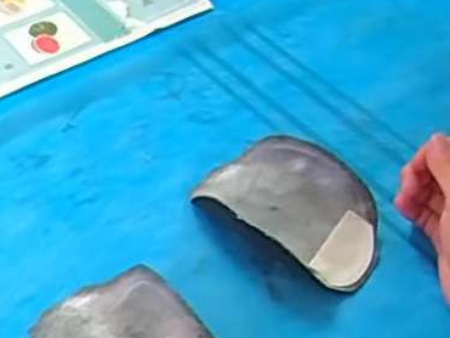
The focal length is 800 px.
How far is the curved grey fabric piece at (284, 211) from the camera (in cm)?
58.8
